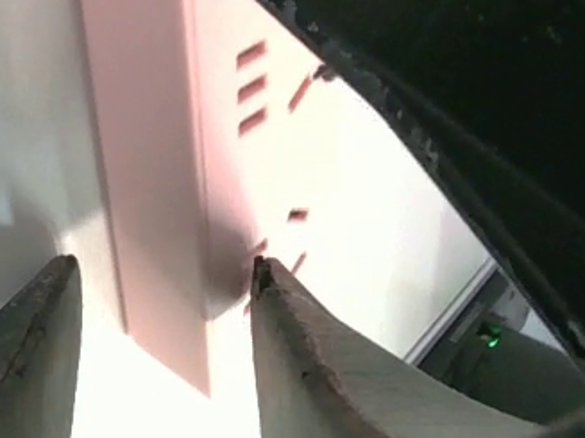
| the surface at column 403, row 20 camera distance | 7.9 centimetres. |
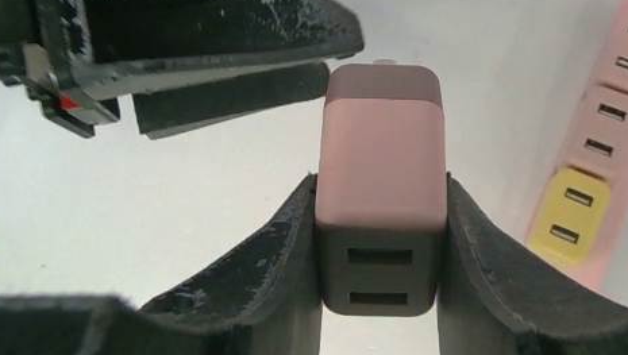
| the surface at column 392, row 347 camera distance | 33.2 centimetres. |
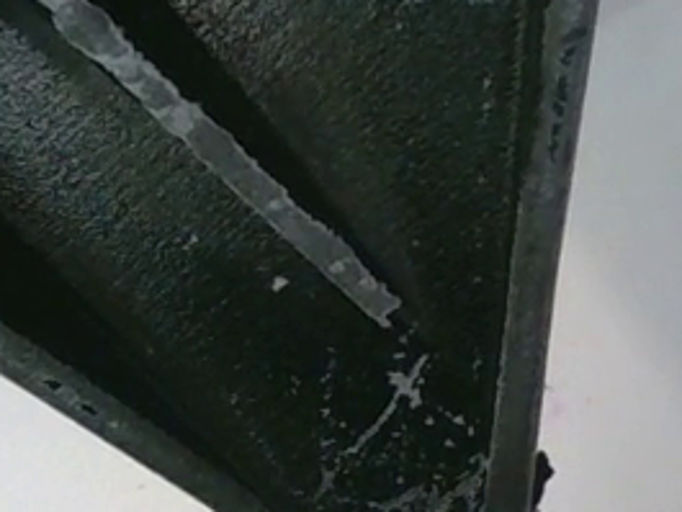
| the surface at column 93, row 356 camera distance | 8.8 centimetres. |
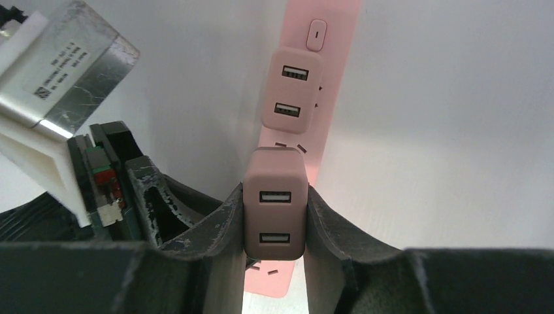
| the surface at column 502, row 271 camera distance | 3.3 centimetres. |
